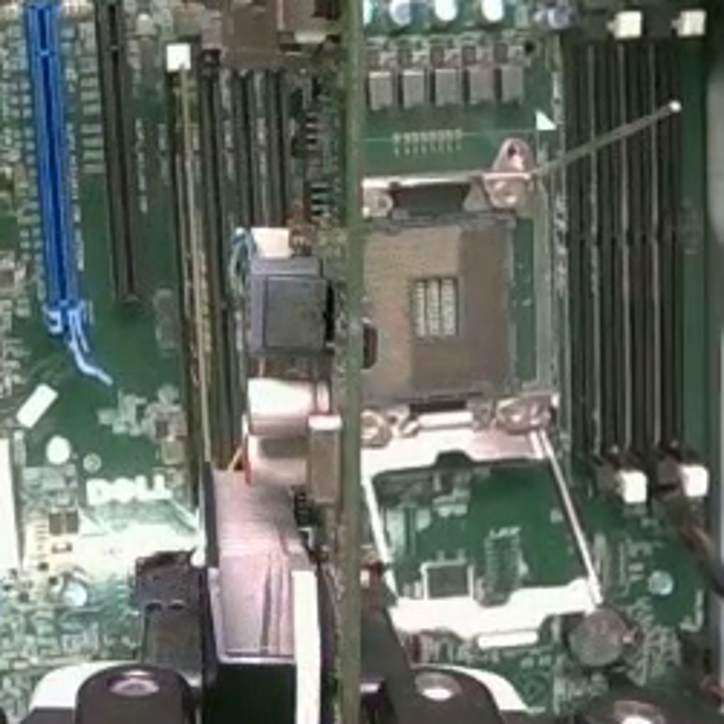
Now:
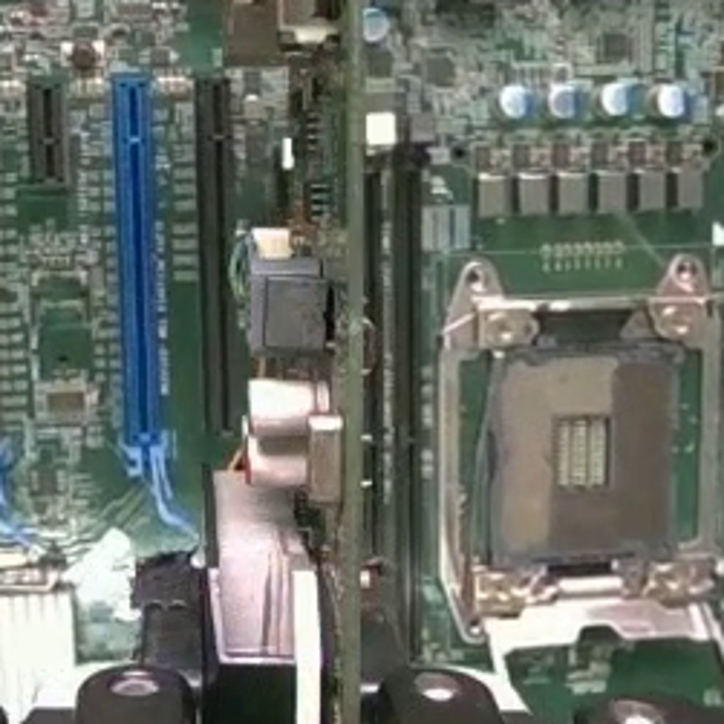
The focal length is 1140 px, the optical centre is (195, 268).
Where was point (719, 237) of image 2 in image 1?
[542, 123]
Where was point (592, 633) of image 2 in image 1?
[448, 457]
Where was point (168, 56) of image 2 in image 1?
out of view
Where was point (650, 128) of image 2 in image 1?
[479, 33]
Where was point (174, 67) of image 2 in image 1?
out of view
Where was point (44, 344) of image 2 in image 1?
out of view
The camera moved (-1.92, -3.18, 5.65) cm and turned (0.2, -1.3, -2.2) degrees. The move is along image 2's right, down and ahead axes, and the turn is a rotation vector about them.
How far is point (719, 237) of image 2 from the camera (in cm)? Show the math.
Same point in image 1: (542, 123)
Lens distortion: small
Without the rotation = (542, 123) rotated by (-0.2, 1.3, 2.2) degrees = (576, 140)
Disparity in x = 576 - 719 = -143 px
Pixels from centre = 576 - 195 = 381 px
Depth = (focal length * move right - pixels from centre * move ahead) / disparity = (1140 * (-1.92) - 381 * 5.65) / (-143) = (-2188.8 - 2152.65) / (-143) = -4341.45 / (-143) = 30.4 cm
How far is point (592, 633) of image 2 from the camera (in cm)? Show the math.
Same point in image 1: (448, 457)
Lens distortion: small
Without the rotation = (448, 457) rotated by (-0.2, 1.3, 2.2) degrees = (468, 472)
Disparity in y = 472 - 633 = -161 px
Pixels from centre = 472 - 268 = 204 px
Depth = (focal length * move down - pixels from centre * move ahead) / disparity = (1140 * (-3.18) - 204 * 5.65) / (-161) = (-3625.2 - 1152.6) / (-161) = -4777.8 / (-161) = 29.7 cm
